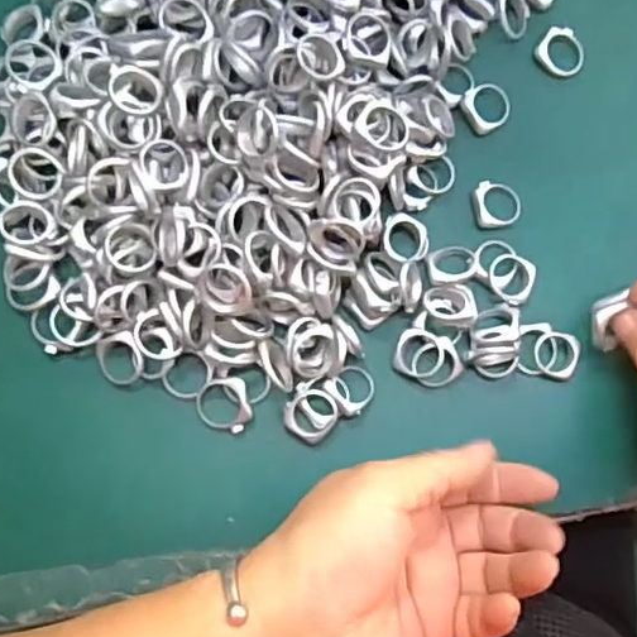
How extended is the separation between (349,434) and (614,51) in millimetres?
231

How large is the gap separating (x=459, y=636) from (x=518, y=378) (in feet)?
0.387

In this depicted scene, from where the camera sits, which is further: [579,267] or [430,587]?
[579,267]

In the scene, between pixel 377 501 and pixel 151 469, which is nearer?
pixel 377 501

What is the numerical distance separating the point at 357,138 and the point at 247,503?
0.160 meters

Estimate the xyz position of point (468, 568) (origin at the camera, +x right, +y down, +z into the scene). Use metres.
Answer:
(0.059, 0.098, 0.278)

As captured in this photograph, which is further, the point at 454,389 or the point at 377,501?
the point at 454,389

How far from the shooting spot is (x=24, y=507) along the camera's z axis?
322mm

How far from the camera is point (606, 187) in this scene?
0.351 meters

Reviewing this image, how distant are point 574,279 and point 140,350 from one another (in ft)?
0.649

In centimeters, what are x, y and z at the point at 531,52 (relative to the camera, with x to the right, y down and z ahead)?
(10.4, -12.9, 36.1)

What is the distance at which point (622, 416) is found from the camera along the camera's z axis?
0.321 meters

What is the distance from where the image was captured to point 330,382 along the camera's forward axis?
31.6 cm

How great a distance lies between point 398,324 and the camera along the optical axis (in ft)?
1.077

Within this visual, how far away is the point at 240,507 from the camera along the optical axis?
1.023 ft

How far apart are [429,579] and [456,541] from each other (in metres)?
0.024

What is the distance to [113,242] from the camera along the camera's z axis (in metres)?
0.317

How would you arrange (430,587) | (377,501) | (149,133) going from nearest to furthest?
(377,501) < (430,587) < (149,133)

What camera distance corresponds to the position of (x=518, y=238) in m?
0.343

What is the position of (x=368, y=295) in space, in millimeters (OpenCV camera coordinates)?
(22, -10, 316)

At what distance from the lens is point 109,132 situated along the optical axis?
317 millimetres

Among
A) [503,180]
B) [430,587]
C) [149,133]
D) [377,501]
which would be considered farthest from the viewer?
[503,180]

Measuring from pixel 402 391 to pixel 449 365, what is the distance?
0.078ft
